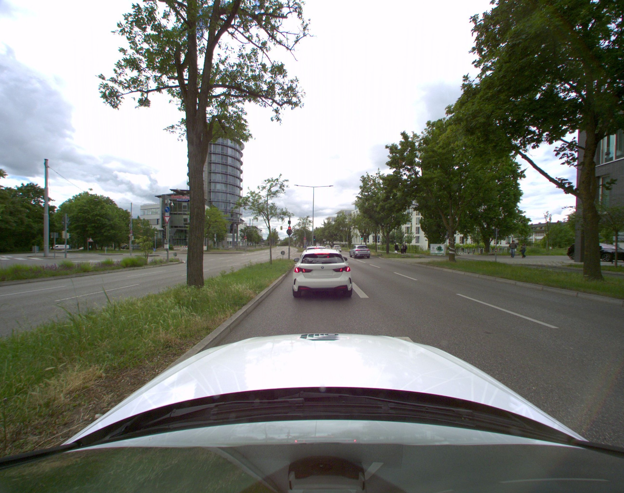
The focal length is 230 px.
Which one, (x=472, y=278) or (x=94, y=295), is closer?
(x=94, y=295)

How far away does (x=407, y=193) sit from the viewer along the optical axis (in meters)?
19.4

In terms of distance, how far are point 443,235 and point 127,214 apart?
65.7 meters

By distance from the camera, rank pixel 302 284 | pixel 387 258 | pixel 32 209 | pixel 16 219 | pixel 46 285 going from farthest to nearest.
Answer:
1. pixel 32 209
2. pixel 16 219
3. pixel 387 258
4. pixel 46 285
5. pixel 302 284

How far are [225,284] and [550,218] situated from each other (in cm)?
4162

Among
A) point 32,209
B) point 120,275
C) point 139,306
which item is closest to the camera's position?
point 139,306

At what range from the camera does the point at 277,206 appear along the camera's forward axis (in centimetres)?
1616

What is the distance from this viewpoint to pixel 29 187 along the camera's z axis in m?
57.3

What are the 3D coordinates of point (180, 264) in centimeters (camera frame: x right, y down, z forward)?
(-1304, 186, 2234)

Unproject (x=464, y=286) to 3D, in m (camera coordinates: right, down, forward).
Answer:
(5.34, 1.48, 8.40)

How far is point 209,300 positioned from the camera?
216 inches

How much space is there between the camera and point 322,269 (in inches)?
262

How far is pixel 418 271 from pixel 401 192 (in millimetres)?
8785

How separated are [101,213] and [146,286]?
172 ft

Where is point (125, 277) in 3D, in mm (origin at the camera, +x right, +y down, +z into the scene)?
(-10487, 1746, 12815)

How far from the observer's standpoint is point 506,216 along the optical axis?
30.3 m

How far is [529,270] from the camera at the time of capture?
11.5m

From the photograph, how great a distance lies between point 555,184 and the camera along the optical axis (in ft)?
29.4

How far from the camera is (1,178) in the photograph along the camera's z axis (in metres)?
21.7

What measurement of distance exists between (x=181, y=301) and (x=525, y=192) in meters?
38.8

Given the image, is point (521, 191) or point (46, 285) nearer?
point (46, 285)

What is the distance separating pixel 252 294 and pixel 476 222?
1396 inches

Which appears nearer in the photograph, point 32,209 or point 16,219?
point 16,219
